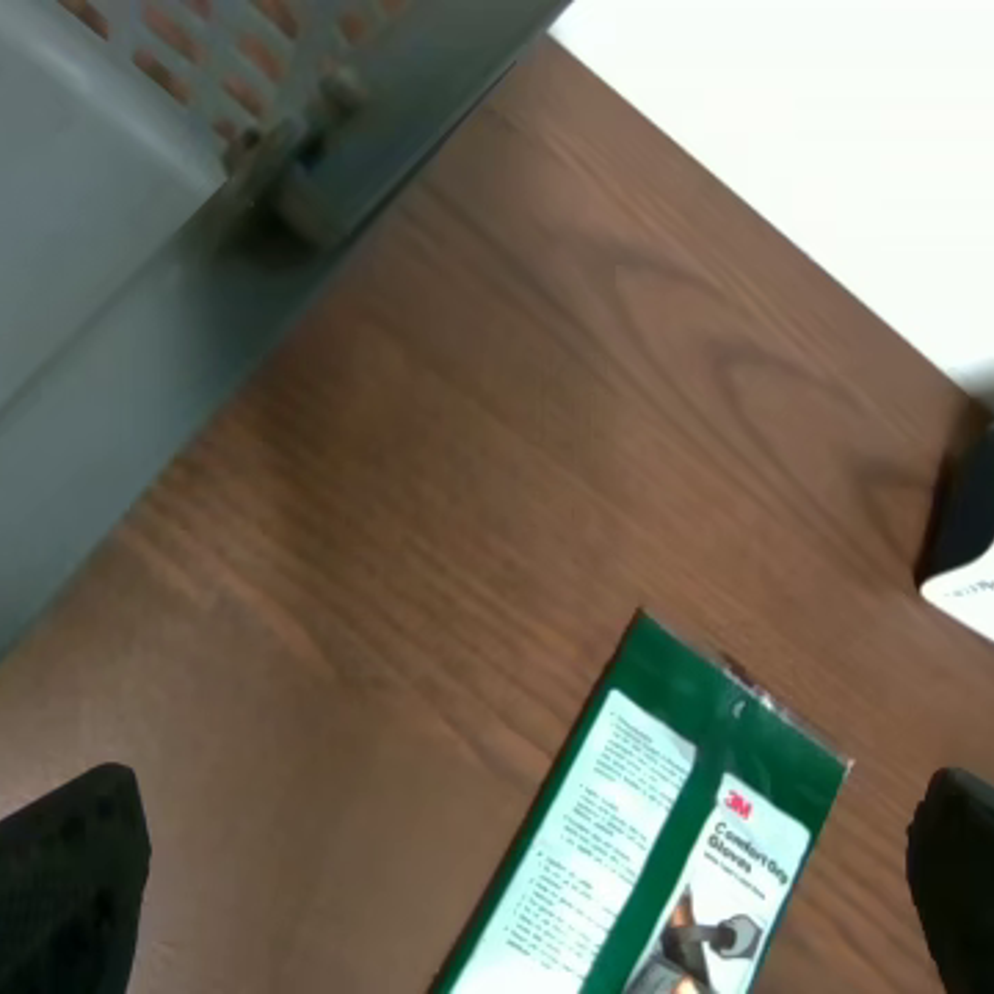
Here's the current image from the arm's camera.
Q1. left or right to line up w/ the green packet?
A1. right

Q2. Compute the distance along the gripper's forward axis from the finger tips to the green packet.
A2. 22.6 cm

